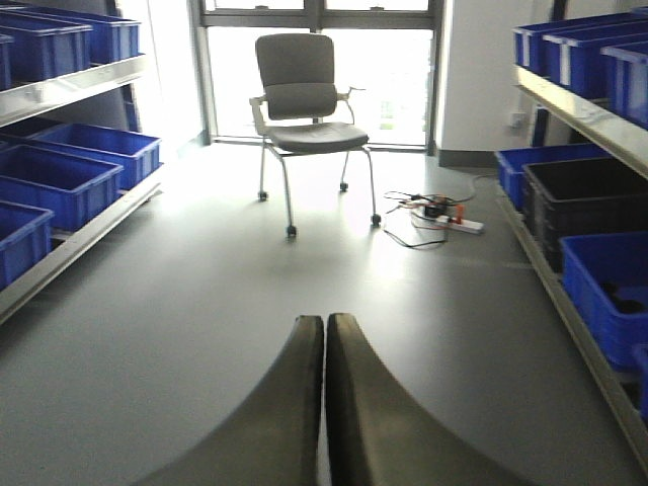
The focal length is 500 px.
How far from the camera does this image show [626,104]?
116.9cm

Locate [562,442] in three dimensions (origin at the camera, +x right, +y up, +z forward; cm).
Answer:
(60.2, -54.3, 128.1)

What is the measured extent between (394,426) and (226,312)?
5.921ft

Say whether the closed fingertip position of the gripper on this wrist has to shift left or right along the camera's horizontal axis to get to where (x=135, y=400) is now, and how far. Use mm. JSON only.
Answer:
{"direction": "left", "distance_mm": 533}

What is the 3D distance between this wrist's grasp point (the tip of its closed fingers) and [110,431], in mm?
1416

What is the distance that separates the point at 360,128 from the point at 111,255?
133.5cm

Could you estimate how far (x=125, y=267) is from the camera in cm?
211.2

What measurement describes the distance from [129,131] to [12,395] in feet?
5.308

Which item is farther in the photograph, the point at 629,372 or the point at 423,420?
the point at 629,372

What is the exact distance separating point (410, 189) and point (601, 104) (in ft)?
5.425

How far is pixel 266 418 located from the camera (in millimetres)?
75

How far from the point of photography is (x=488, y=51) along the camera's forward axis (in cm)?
303.7

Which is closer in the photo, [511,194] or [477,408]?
[477,408]

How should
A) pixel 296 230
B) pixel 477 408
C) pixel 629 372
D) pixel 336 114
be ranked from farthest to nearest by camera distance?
pixel 336 114 > pixel 296 230 > pixel 477 408 > pixel 629 372

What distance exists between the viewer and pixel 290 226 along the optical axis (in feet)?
7.866

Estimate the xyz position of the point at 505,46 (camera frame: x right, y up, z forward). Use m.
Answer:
(1.077, 1.085, 2.998)

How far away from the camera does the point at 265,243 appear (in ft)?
7.619

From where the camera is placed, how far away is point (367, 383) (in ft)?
0.281

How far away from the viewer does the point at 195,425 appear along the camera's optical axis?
1.342 meters

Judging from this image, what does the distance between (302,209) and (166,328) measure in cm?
113.1

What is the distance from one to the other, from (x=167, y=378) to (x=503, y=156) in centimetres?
165.9

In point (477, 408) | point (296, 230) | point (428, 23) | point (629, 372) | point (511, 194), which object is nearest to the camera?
point (629, 372)

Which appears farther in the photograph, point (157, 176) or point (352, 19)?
point (352, 19)

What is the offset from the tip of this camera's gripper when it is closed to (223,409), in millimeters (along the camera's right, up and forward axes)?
(-280, -473, 1278)

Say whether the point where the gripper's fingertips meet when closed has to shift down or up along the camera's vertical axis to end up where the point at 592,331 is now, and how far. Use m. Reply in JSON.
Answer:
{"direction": "down", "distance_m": 0.239}

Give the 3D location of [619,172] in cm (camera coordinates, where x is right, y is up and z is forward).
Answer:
(101.4, 19.3, 174.2)

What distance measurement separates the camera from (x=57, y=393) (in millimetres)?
1449
